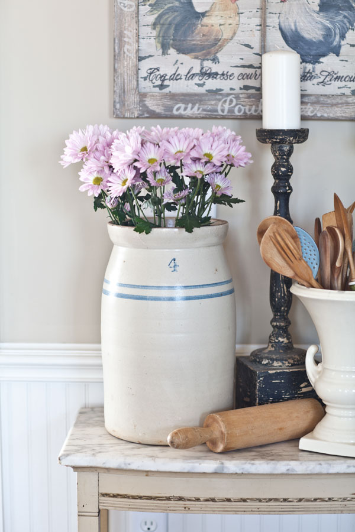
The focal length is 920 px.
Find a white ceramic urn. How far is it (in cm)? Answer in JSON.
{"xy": [167, 330], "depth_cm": 173.7}
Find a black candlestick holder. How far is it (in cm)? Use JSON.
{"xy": [281, 348], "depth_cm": 191.0}
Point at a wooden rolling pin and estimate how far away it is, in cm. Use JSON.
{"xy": [251, 426], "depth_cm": 174.3}
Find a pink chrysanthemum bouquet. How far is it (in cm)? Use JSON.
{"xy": [157, 173], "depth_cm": 169.8}
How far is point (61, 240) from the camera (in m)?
2.02
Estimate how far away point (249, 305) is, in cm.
203.3
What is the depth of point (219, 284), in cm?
178.2
